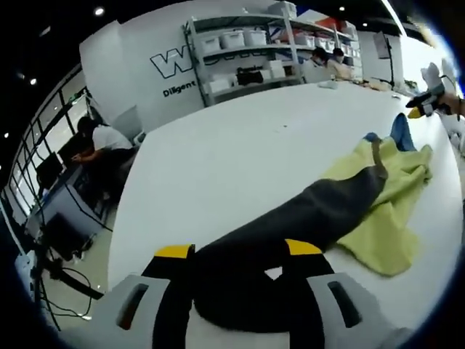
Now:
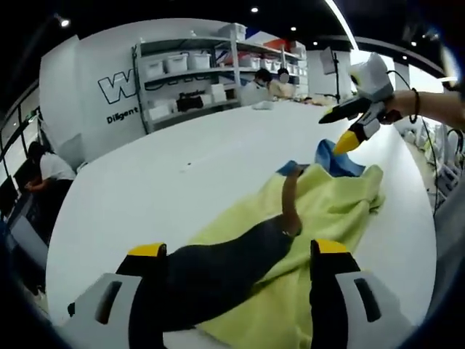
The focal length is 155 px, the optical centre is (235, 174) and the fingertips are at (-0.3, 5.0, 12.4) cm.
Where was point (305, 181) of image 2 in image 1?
[384, 148]
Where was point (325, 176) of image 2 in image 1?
[394, 148]
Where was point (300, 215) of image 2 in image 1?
[386, 167]
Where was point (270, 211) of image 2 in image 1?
[369, 162]
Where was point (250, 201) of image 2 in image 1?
[349, 157]
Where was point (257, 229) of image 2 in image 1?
[364, 171]
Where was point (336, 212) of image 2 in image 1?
[405, 171]
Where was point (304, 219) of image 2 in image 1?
[388, 171]
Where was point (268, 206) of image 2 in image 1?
[366, 159]
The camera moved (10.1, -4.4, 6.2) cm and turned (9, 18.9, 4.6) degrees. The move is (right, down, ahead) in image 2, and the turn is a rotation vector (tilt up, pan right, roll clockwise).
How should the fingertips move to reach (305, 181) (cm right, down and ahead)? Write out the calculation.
Match in image 1: (384, 148)
Lens distortion: too large to triangulate
Depth by eye ≈ 23.1 cm
Right of the camera ≈ 11.2 cm
Down from the camera ≈ 1.1 cm
From the fingertips = (right, down, depth) - fingertips = (11.2, 1.1, 23.1) - (-0.3, 5.0, 12.4) = (11.5, -3.9, 10.7) cm
Would closing now pinch that exact spot? no
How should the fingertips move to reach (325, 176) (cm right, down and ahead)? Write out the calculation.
Match in image 1: (394, 148)
Lens distortion: too large to triangulate
Depth by eye ≈ 24.6 cm
Right of the camera ≈ 16.3 cm
Down from the camera ≈ 0.3 cm
From the fingertips = (right, down, depth) - fingertips = (16.3, 0.3, 24.6) - (-0.3, 5.0, 12.4) = (16.6, -4.7, 12.2) cm
Would closing now pinch that exact spot? no
